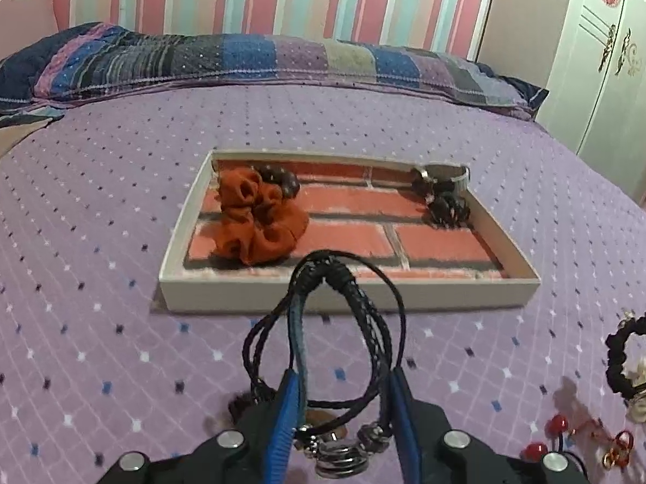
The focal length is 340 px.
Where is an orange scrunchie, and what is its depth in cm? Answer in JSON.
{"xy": [263, 225], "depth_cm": 29.1}
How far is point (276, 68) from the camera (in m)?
0.83
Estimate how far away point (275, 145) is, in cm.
47.9
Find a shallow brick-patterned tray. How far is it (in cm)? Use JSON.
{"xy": [363, 208], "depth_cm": 37.9}
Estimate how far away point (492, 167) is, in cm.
58.6
